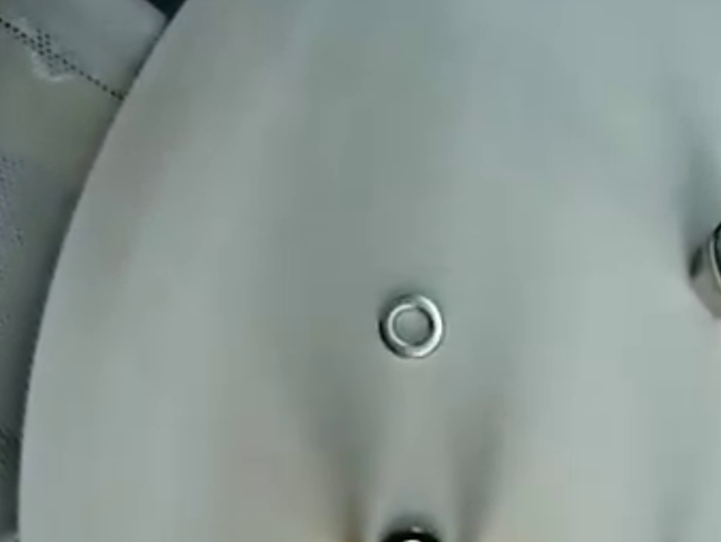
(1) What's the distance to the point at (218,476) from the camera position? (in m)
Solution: 0.122 metres.
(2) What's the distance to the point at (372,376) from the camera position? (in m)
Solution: 0.129 metres.
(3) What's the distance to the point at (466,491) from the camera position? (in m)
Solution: 0.114 metres.
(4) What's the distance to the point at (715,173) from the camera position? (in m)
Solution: 0.148 metres.
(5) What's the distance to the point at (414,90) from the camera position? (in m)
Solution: 0.168 metres.
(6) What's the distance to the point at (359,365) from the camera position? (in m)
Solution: 0.130 metres.
